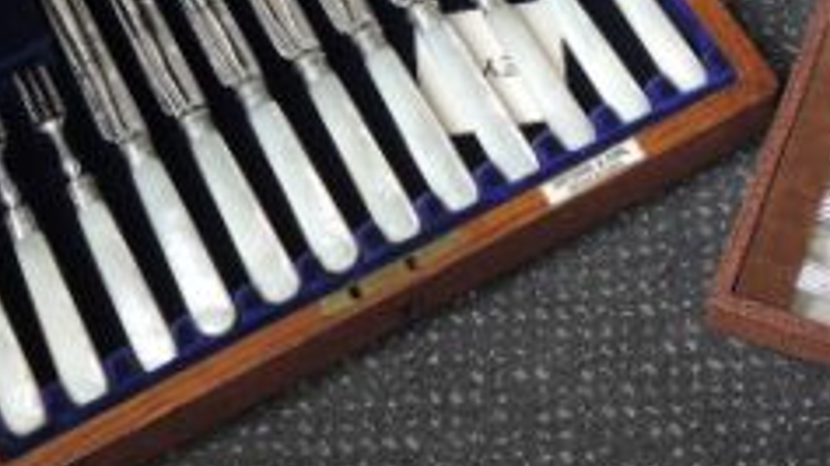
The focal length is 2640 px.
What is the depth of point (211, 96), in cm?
111.1
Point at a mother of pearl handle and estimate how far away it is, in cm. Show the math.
Pixel: (180, 243)
Edges: (131, 141), (222, 331)
Size in the image = √((222 − 131)² + (331 − 141)²) = 211 px
Physical size ≈ 8.3 cm
Depth = focal length × physical size / size in the image = 2640 × 8.3 / 211 = 103.8 cm
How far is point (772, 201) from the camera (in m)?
1.031
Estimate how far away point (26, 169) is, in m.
1.089
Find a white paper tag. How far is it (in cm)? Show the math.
Pixel: (492, 68)
Edges: (432, 106), (555, 26)
Size in the image = √((555 − 432)² + (106 − 26)²) = 147 px
Physical size ≈ 6.1 cm
Depth = focal length × physical size / size in the image = 2640 × 6.1 / 147 = 109.6 cm
